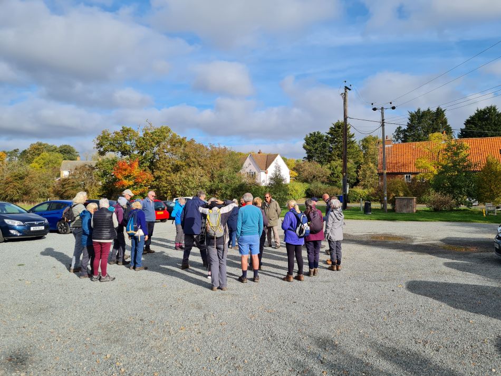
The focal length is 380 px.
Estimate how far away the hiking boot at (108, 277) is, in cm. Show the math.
Opposite edges: (99, 279), (115, 278)
Actual size ~ 31.8 cm
Size in the image = sqrt((115 - 99)**2 + (279 - 278)**2) = 16 px
Depth = focal length * actual size / size in the image = 380 * 31.8 / 16 = 755.2 cm
